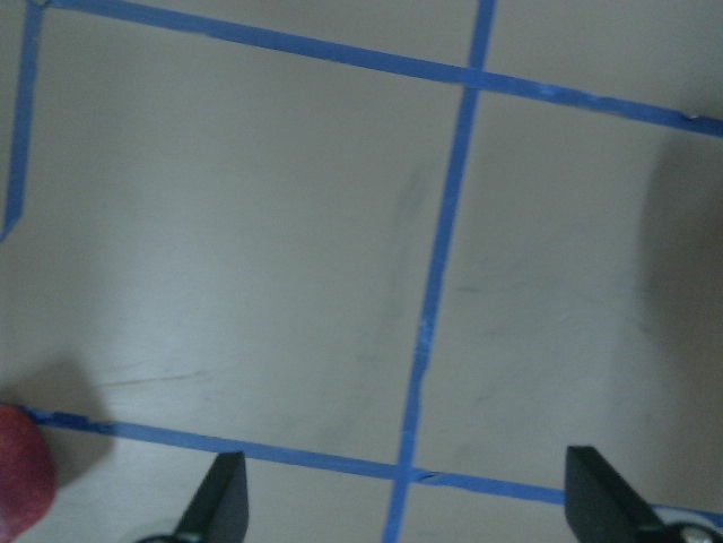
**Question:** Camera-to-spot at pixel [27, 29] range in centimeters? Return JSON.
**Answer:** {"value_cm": 28.1}

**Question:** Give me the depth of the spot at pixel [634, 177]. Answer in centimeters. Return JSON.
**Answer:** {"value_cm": 30.1}

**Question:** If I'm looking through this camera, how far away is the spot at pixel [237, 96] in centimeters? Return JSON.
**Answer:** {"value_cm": 28.9}

